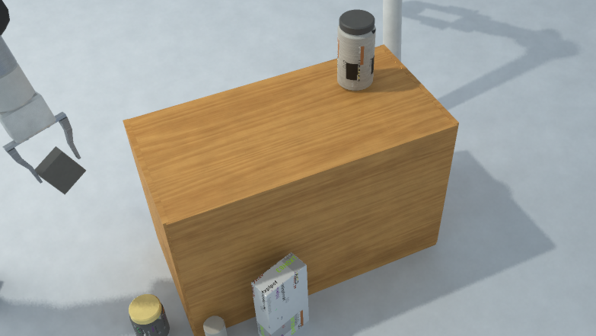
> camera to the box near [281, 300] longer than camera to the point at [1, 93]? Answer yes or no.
yes
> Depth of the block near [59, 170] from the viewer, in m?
1.008 m
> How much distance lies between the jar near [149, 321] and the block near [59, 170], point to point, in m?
0.307 m
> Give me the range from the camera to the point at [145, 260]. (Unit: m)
1.330 m
